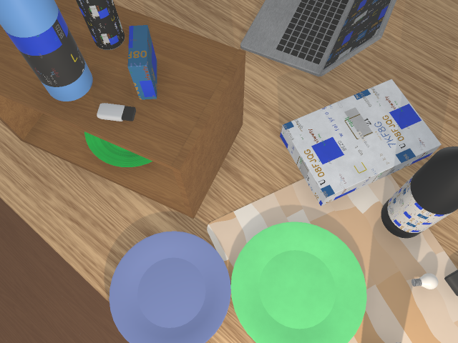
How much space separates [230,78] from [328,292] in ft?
1.443

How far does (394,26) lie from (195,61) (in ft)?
2.026

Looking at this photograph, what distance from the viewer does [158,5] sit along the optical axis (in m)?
1.092

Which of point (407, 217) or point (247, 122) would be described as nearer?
point (407, 217)

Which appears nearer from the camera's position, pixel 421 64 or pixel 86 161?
pixel 86 161

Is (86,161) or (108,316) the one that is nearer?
(86,161)

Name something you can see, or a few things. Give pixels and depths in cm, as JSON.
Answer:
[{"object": "plug", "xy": [116, 112], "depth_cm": 65.6}]

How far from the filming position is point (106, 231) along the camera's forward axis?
0.848 metres

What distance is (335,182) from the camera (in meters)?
0.827

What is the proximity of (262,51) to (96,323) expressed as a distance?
1092 mm

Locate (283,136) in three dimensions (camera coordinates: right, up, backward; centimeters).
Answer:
(11.9, 7.7, -90.4)

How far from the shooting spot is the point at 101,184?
0.889 metres

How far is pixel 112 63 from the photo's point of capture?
710 mm

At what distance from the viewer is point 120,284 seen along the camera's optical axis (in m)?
0.789

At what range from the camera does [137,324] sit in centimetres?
76.5

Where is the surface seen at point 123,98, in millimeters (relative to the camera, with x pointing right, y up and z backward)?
(-173, 120, -681)

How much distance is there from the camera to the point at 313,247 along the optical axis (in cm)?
82.1

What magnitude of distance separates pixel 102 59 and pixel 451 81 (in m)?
0.796
